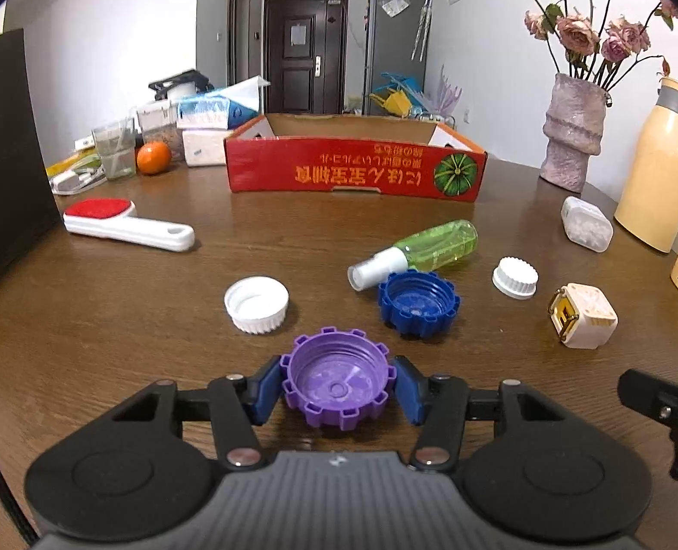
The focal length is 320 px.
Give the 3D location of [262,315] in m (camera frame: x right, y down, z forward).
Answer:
(-0.048, 0.025, 0.197)

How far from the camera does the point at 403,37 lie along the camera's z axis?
2378 millimetres

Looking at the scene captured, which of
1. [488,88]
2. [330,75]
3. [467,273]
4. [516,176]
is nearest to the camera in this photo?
[467,273]

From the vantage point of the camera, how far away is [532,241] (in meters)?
0.328

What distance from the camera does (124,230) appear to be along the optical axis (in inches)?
11.09

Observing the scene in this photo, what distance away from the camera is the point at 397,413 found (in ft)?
0.524

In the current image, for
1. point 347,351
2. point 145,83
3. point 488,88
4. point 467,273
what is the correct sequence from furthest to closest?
point 145,83, point 488,88, point 467,273, point 347,351

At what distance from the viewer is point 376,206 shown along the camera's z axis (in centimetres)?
37.1

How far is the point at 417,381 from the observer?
115mm

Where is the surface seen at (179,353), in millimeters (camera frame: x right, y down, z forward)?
(-102, 50, 185)

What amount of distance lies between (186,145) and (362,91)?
4503 millimetres

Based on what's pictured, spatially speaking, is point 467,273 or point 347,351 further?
point 467,273

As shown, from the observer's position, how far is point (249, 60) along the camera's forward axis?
3446 millimetres

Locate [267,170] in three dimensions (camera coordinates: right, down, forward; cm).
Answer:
(-8.9, -13.1, 38.2)

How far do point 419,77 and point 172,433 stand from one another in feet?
10.849

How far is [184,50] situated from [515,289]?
3.003 m

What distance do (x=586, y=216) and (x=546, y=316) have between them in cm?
21.0

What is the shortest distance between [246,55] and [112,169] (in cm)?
392.4

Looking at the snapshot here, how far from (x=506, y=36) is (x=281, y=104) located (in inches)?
153.07

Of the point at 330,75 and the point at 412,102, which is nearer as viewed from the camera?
the point at 412,102

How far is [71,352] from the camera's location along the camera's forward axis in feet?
0.564

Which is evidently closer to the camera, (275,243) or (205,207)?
(275,243)

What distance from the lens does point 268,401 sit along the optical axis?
0.111m
